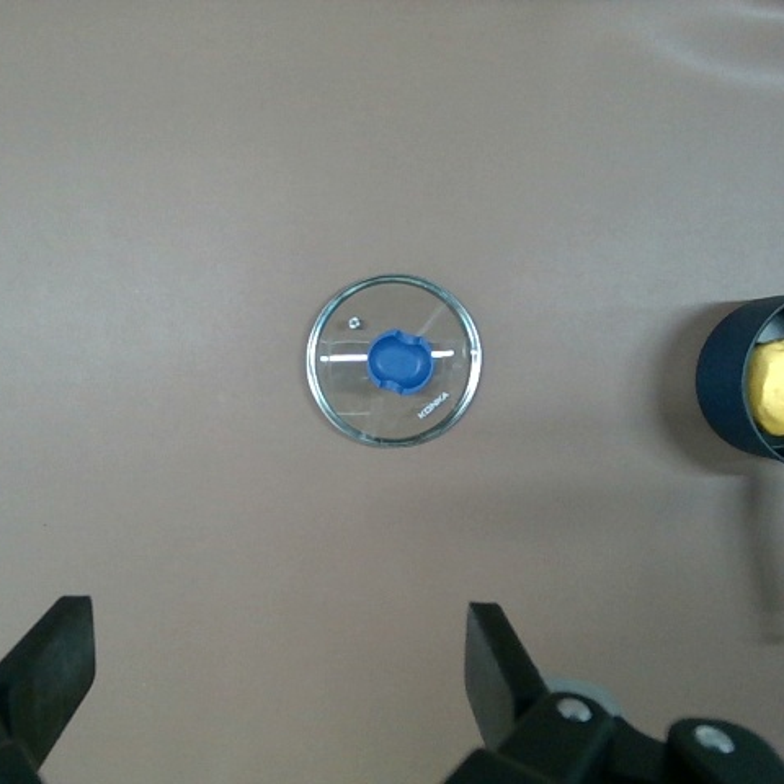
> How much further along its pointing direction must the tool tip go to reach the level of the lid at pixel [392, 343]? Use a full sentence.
Depth-wise, along the approach, the lid at pixel [392, 343] lies in front of the fingers by 420 millimeters.
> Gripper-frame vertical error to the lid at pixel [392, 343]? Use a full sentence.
The up/down offset of the lid at pixel [392, 343] from the tool axis, in gripper coordinates, is 76 millimeters up.
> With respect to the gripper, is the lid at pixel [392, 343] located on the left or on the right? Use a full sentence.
Relative to my fingers, the lid at pixel [392, 343] is on my right.
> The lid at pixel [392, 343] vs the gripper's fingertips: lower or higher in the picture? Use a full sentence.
In the picture, the lid at pixel [392, 343] appears higher than the gripper's fingertips.
